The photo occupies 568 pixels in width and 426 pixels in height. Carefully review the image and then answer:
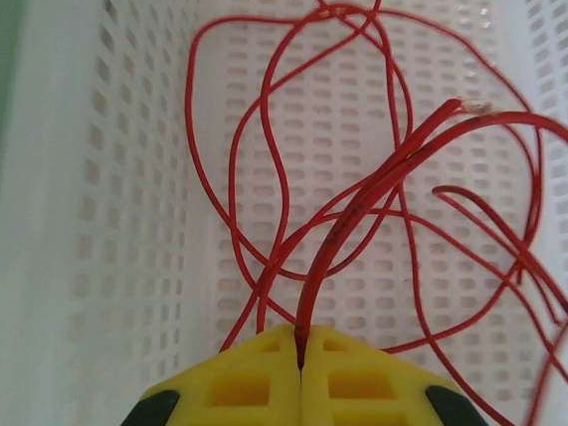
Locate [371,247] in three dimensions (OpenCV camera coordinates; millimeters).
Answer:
(46, 18, 203)

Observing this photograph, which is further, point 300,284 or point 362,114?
point 362,114

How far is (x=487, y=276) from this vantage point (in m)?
0.21

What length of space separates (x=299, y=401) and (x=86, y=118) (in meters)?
0.09

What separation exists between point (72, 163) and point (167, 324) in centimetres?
8.4

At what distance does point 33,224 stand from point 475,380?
0.683 feet

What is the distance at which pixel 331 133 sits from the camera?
0.693 ft

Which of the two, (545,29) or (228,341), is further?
(545,29)

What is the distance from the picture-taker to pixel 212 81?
0.20 m

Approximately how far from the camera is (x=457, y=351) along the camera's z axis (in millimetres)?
201

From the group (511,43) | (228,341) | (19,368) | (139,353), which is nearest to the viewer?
(19,368)

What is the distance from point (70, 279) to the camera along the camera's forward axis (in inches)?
3.84

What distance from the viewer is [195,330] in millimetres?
178

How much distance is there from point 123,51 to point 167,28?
4.6cm

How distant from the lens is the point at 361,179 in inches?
8.22

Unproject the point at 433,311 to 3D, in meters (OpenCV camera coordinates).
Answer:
(0.078, 0.051, 0.202)

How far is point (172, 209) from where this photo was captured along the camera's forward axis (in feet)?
0.56
